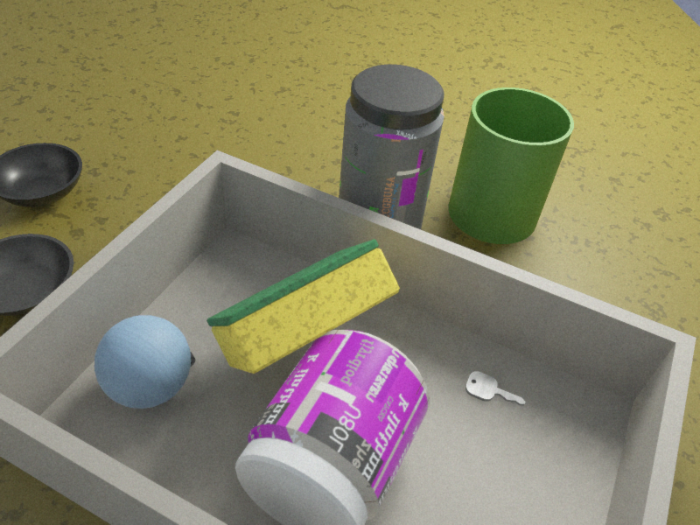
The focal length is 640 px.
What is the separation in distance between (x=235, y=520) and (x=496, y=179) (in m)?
0.329

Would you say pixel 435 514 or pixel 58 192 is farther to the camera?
pixel 58 192

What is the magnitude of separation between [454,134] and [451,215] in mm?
139

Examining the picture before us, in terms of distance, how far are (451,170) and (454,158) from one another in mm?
20

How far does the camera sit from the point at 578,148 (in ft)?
2.282

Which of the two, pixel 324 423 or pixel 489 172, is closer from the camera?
pixel 324 423

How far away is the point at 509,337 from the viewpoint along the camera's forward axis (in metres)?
0.488

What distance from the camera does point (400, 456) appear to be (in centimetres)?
36.9

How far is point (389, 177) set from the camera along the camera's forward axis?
0.479 metres

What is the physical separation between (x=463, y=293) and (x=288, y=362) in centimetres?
14.0

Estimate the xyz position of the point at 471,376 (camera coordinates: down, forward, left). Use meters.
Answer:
(0.084, 0.472, -0.089)

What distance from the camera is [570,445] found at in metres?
0.442

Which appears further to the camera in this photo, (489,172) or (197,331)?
(489,172)

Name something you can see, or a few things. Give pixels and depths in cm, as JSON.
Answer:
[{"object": "jar", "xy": [391, 141], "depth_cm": 45.6}, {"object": "mug", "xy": [506, 167], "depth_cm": 52.2}, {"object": "bowl", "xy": [31, 270], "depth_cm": 51.5}]

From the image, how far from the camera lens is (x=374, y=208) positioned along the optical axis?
0.503 metres

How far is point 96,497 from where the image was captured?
0.360 m

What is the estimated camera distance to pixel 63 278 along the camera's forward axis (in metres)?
0.503

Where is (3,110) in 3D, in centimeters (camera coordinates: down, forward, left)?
(-15.8, 66.9, 36.2)
